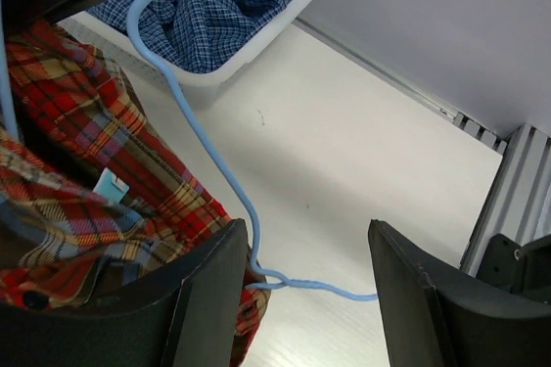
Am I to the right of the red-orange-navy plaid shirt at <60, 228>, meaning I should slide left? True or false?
True.
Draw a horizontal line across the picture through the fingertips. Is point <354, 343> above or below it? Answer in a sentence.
Point <354, 343> appears below the fingertips in the picture.
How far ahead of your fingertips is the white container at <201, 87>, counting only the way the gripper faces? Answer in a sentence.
The approach-axis offset between the TCP and the white container at <201, 87> is 22.4 cm.
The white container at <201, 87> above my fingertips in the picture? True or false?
True.
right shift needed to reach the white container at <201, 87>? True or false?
False.
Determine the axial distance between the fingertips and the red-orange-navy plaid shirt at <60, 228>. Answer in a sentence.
The fingertips would draw level with the red-orange-navy plaid shirt at <60, 228> after a forward move of 1.6 cm.
